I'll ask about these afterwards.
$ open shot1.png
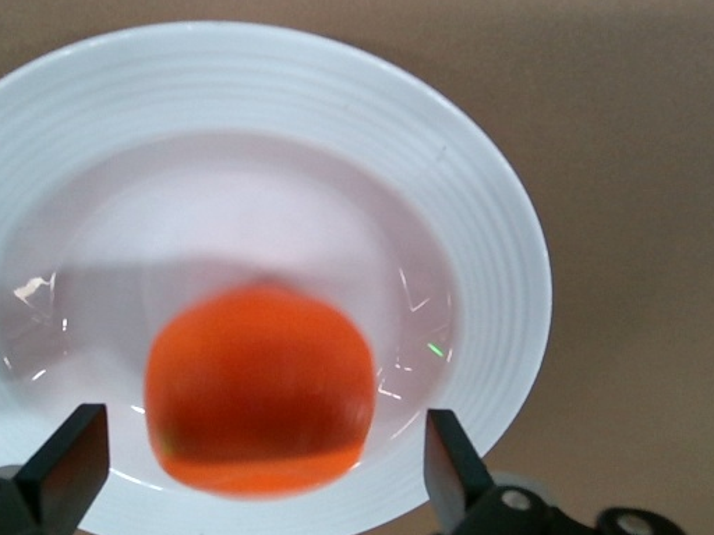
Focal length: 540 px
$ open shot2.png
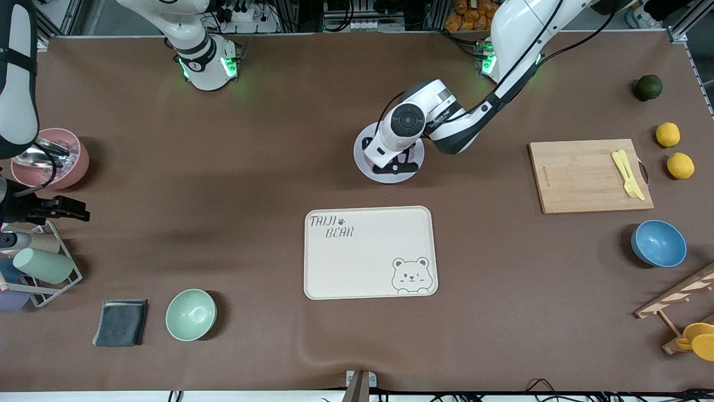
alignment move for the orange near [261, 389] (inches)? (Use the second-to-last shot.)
0.1 inches to the left and 0.6 inches up, roughly.

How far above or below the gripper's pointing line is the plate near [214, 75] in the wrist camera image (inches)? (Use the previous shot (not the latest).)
About 4.2 inches up.

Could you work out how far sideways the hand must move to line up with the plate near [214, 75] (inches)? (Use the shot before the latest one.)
0.5 inches to the left.

